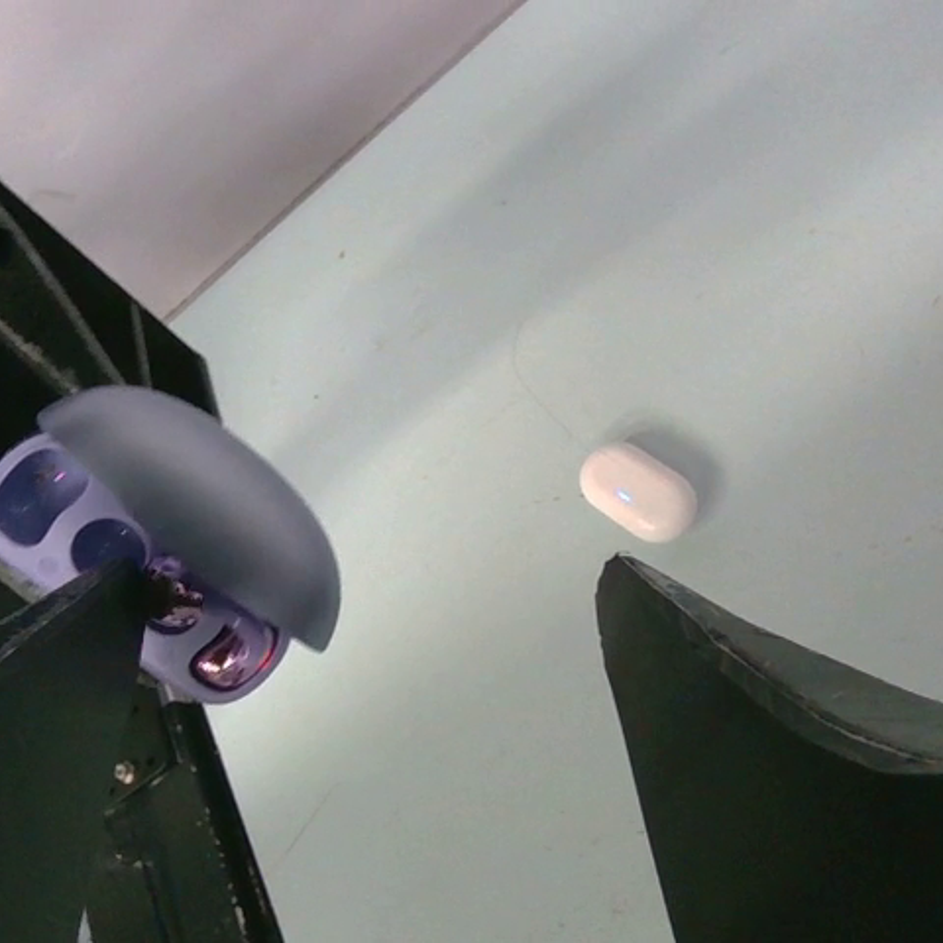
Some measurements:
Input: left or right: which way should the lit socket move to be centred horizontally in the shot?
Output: Right
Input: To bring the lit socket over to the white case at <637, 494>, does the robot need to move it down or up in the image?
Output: Up
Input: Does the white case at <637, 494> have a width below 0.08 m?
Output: Yes
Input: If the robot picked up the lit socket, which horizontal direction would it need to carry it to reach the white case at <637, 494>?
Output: Right
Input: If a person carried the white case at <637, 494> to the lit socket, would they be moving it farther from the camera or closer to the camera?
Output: Closer
